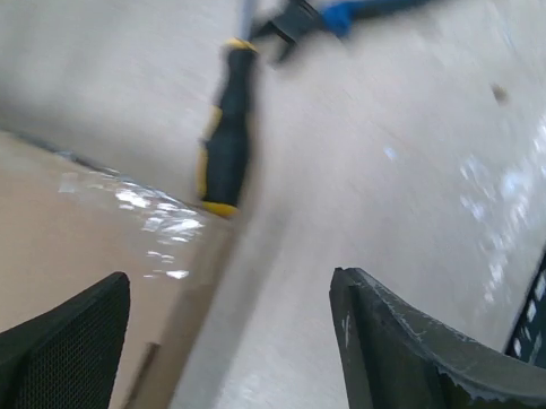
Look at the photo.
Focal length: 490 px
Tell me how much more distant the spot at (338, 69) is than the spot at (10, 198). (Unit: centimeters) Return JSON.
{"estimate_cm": 5.7}
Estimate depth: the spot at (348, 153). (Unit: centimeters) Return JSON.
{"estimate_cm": 28.4}
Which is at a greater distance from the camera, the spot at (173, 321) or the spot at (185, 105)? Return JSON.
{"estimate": "spot at (185, 105)"}
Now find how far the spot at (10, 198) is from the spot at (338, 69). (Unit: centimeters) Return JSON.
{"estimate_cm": 19.4}
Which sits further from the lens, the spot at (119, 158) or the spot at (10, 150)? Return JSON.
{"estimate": "spot at (119, 158)"}
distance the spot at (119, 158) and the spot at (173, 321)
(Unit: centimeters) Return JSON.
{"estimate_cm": 12.1}
